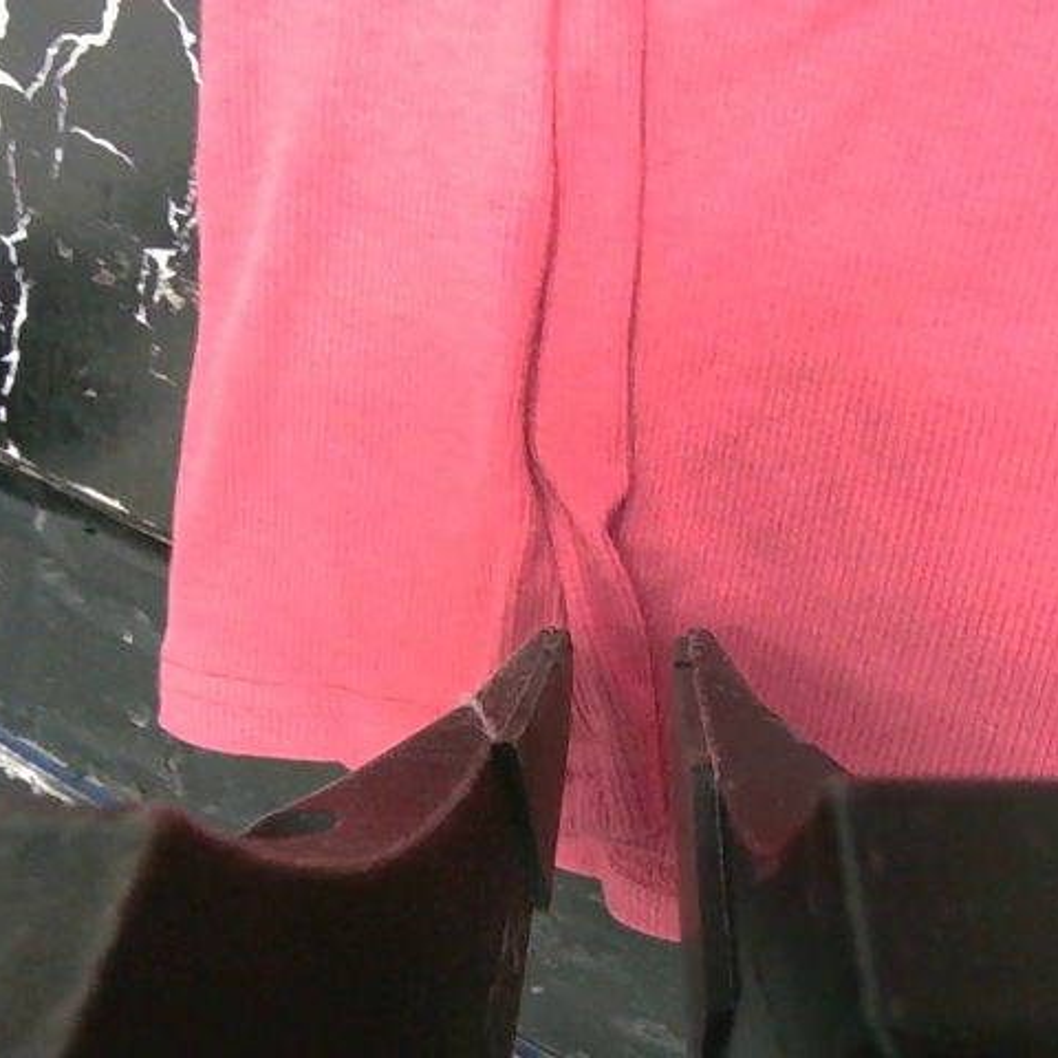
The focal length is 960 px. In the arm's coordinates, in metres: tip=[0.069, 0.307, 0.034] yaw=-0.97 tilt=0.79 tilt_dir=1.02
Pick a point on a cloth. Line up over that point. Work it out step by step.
Cloth: pixel (984, 351)
Going straight down, the gripper lands at: (648, 630)
Gap right in the picture ≈ 0.052 m
Gap up in the picture ≈ 0.046 m
Picture right, in the arm's axes = (cos(yaw), sin(yaw)) = (cos(-0.97), sin(-0.97)) = (0.565, -0.825)
Picture up, in the arm's axes = (-sin(yaw), cos(yaw)) = (0.825, 0.565)
Move = gap right × picture right + gap up × picture up = 0.052 × (0.565, -0.825) + 0.046 × (0.825, 0.565) = (0.067, -0.017) m
Target = tip + move = (0.069, 0.307) + (0.067, -0.017) = (0.136, 0.290) m
Length of the move = √(0.067² + (-0.017)²) = 0.069 m
Lined up before moving (within 0.02 m)? 0.069 ≥ 0.02, so no
